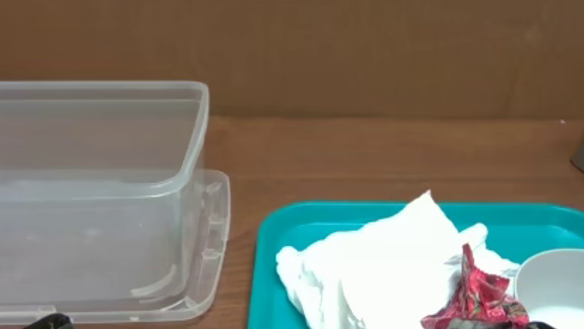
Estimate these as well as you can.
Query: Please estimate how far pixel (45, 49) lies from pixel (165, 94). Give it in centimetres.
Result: 28.9 centimetres
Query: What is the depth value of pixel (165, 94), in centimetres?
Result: 38.3 centimetres
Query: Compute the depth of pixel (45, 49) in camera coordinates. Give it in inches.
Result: 22.6 inches
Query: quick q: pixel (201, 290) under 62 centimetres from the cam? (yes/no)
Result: yes
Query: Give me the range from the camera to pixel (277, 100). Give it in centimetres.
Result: 60.9 centimetres
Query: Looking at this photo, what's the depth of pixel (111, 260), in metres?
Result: 0.287 metres
